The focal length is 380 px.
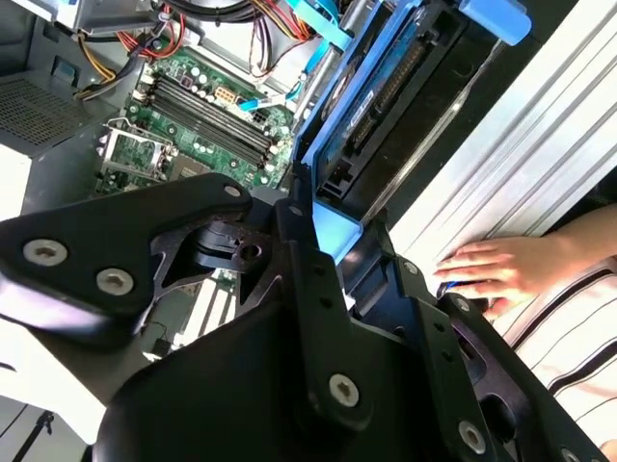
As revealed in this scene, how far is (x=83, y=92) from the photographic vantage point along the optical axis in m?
0.382

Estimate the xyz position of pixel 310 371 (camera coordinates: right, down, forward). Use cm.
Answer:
(0.1, 2.4, 6.4)

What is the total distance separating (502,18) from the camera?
0.107 m

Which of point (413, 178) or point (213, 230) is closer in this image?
point (213, 230)

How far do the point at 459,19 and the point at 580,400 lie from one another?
1.812 feet

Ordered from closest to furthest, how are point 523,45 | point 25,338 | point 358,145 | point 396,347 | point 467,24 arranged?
1. point 25,338
2. point 396,347
3. point 467,24
4. point 358,145
5. point 523,45

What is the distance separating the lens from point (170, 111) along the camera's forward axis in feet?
1.316

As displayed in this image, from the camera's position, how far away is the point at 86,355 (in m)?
0.063

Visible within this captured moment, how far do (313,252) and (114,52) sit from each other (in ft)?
1.304

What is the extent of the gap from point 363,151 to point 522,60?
16.3 cm

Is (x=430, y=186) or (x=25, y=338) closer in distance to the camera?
(x=25, y=338)

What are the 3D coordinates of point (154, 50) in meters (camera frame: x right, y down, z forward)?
(-0.147, -0.172, 0.364)

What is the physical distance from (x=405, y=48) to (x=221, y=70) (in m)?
0.311

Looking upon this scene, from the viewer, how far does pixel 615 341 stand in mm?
477

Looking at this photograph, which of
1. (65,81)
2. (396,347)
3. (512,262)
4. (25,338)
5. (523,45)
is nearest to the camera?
(25,338)

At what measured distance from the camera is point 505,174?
1.463 feet

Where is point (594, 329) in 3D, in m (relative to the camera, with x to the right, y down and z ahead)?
(0.381, 0.134, 0.500)

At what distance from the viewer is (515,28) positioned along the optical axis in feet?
0.355

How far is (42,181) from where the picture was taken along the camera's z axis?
32.1 centimetres

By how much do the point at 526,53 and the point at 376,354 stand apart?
0.231m

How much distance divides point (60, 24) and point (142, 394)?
0.446 metres

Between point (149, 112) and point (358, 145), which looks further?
point (149, 112)

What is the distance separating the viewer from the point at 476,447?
6.7cm
